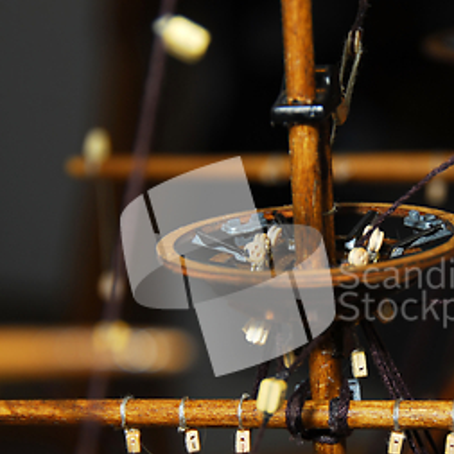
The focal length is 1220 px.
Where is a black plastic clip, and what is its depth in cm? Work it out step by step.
Position in the image: (311, 110)
Endpoints: (271, 124), (338, 83)
Size in the image = √((338 - 271)² + (124 - 83)²) = 79 px
Physical size ≈ 1.2 cm
Depth = focal length × physical size / size in the image = 1220 × 1.2 / 79 = 18.5 cm
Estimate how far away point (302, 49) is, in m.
0.182
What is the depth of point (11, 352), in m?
0.195
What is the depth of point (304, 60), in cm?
18.2
